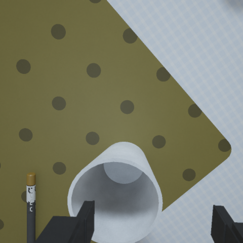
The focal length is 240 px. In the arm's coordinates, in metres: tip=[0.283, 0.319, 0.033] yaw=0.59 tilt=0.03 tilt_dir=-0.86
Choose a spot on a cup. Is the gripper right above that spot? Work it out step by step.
Cup: at (118, 194)
Where the gripper would land: (150, 180)
Gap right in the image: about -0.033 m
Gap up in the image: about -0.029 m
Image right, in the arm's axes = (cos(yaw), sin(yaw)) = (cos(0.59), sin(0.59)) = (0.831, 0.556)
Image up, in the arm's axes = (-sin(yaw), cos(yaw)) = (-0.556, 0.831)
Move = gap right * image right + gap up * image up = -0.033 * (0.831, 0.556) + (-0.029) * (-0.556, 0.831) = (-0.011, -0.042) m
Target = tip + move = (0.283, 0.319) + (-0.011, -0.042) = (0.272, 0.277) m
Length of the move = sqrt((-0.011)^2 + (-0.042)^2) = 0.043 m
Lined up (within 0.02 m)? 0.043 >= 0.02, so no
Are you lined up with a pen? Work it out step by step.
Pen: at (31, 207)
Where the gripper would land: (150, 180)
Gap right in the image: about -0.136 m
Gap up in the image: about -0.057 m
Image right, in the arm's axes = (cos(yaw), sin(yaw)) = (cos(0.59), sin(0.59)) = (0.831, 0.556)
Image up, in the arm's axes = (-sin(yaw), cos(yaw)) = (-0.556, 0.831)
Move = gap right * image right + gap up * image up = -0.136 * (0.831, 0.556) + (-0.057) * (-0.556, 0.831) = (-0.081, -0.123) m
Target = tip + move = (0.283, 0.319) + (-0.081, -0.123) = (0.202, 0.196) m
Length of the move = sqrt((-0.081)^2 + (-0.123)^2) = 0.147 m
Lined up (within 0.02 m)? 0.147 >= 0.02, so no
